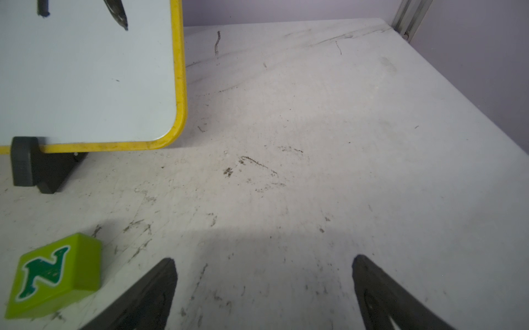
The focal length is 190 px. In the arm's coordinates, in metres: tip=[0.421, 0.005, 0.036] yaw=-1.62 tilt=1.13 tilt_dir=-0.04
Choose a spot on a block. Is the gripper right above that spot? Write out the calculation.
Block: pixel (57, 276)
Going straight down, the gripper lands at: (262, 275)
Gap right in the picture ≈ -0.104 m
Gap up in the picture ≈ -0.005 m
Picture right, in the arm's axes = (cos(yaw), sin(yaw)) = (cos(-1.62), sin(-1.62)) = (-0.049, -0.999)
Picture up, in the arm's axes = (-sin(yaw), cos(yaw)) = (0.999, -0.049)
Move = gap right × picture right + gap up × picture up = -0.104 × (-0.049, -0.999) + (-0.005) × (0.999, -0.049) = (0.000, 0.104) m
New position = tip + move = (0.421, 0.005) + (0.000, 0.104) = (0.421, 0.109) m
Length of the move = √(0.000² + 0.104²) = 0.104 m
Lined up (within 0.02 m)? 0.104 ≥ 0.02, so no
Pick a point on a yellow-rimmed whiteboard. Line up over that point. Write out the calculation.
Yellow-rimmed whiteboard: pixel (92, 80)
Going straight down, the gripper lands at: (262, 275)
Gap right in the picture ≈ -0.114 m
Gap up in the picture ≈ 0.097 m
Picture right, in the arm's axes = (cos(yaw), sin(yaw)) = (cos(-1.62), sin(-1.62)) = (-0.049, -0.999)
Picture up, in the arm's axes = (-sin(yaw), cos(yaw)) = (0.999, -0.049)
Move = gap right × picture right + gap up × picture up = -0.114 × (-0.049, -0.999) + 0.097 × (0.999, -0.049) = (0.102, 0.109) m
New position = tip + move = (0.421, 0.005) + (0.102, 0.109) = (0.523, 0.114) m
Length of the move = √(0.102² + 0.109²) = 0.149 m
Lined up before the move (within 0.02 m)? 0.149 ≥ 0.02, so no
